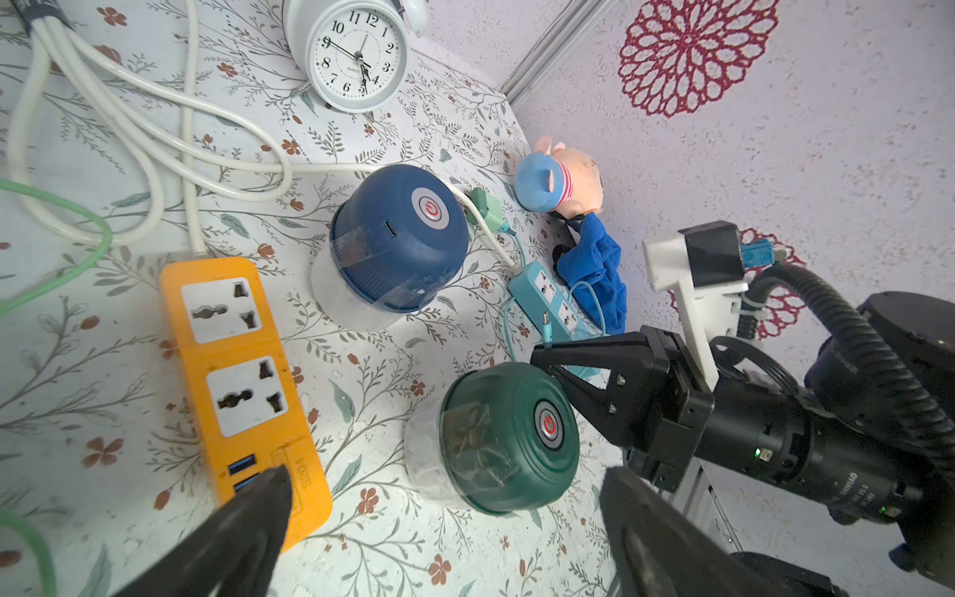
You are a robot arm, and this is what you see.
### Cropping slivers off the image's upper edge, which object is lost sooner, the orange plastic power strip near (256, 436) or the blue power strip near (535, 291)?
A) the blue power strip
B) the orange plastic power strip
A)

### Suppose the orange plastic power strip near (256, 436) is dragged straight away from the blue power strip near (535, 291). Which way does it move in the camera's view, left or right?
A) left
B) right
A)

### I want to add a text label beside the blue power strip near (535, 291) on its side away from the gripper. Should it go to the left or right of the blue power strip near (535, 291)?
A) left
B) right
B)

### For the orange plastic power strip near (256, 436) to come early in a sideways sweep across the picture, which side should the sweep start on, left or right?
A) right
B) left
B)

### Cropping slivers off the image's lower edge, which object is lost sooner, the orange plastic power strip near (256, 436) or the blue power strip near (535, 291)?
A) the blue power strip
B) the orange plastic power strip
B)

